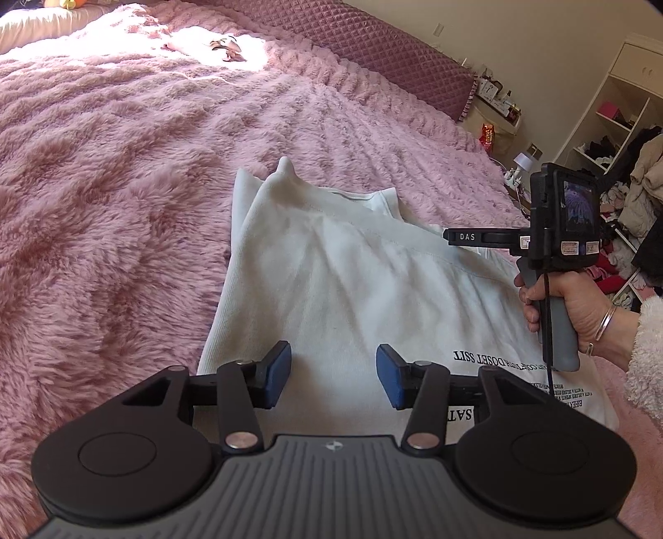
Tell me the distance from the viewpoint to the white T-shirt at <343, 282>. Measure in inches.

8.6 inches

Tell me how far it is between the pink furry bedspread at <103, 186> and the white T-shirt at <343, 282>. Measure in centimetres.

20.4 centimetres

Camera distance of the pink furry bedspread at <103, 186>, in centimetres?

18.7 centimetres

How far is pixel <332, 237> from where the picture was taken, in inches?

10.0 inches

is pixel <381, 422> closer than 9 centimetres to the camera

No

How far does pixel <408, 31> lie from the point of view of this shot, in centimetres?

154.8 centimetres

